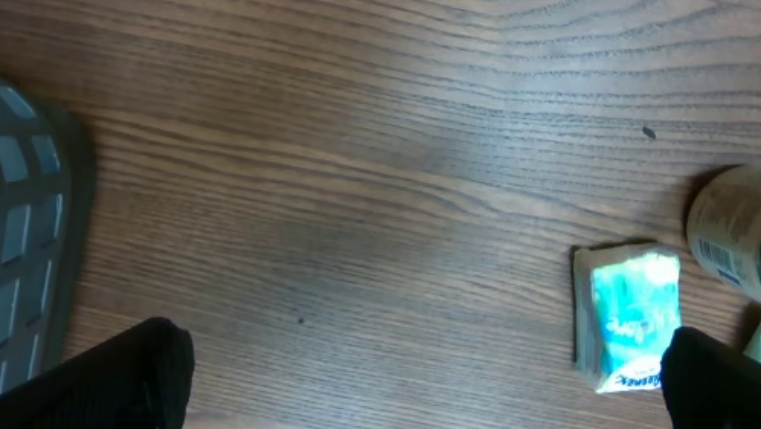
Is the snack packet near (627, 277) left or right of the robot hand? right
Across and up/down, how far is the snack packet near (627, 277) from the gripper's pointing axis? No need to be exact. right: 10 cm / down: 9 cm
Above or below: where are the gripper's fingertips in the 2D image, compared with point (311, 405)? above
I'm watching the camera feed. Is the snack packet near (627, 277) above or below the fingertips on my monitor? above
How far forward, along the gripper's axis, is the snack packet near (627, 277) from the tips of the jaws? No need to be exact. around 13 cm
